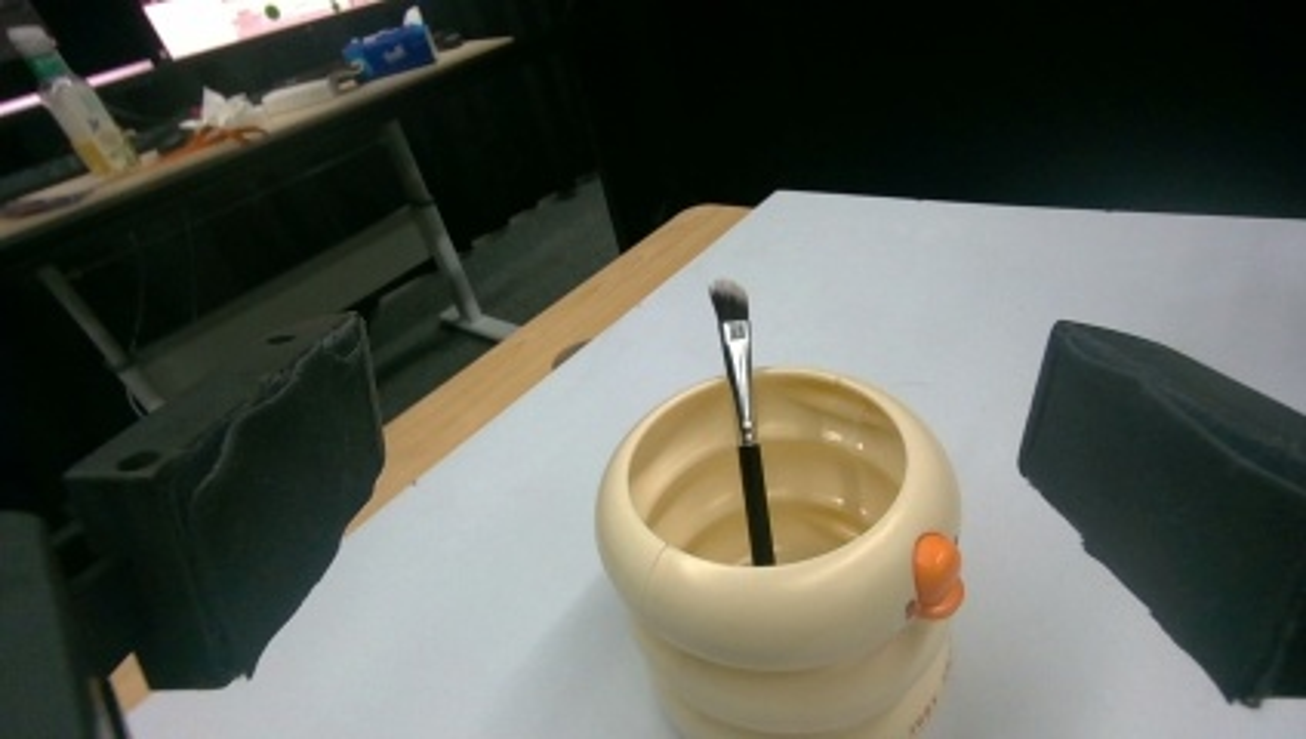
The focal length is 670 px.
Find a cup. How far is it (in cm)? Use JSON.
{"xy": [780, 571], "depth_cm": 15.9}
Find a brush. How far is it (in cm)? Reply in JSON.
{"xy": [743, 414], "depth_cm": 21.2}
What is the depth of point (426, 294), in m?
2.217
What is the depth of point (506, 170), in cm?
245.1
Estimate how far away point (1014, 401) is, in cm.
32.3
